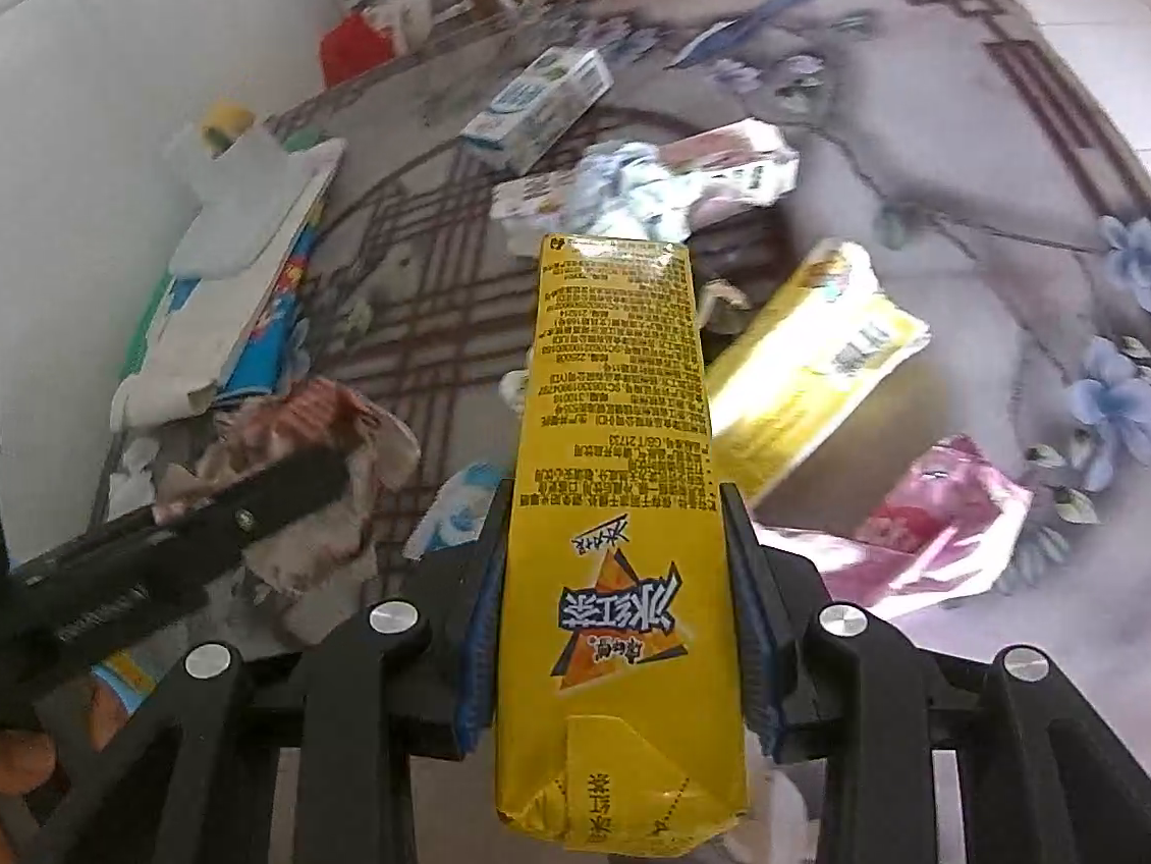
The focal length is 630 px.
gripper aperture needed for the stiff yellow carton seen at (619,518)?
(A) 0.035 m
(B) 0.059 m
A
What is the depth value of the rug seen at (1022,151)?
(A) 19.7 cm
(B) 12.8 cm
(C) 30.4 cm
C
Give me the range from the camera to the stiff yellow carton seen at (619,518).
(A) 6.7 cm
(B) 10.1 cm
B
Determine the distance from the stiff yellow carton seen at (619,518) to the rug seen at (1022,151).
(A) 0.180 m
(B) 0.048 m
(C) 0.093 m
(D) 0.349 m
D
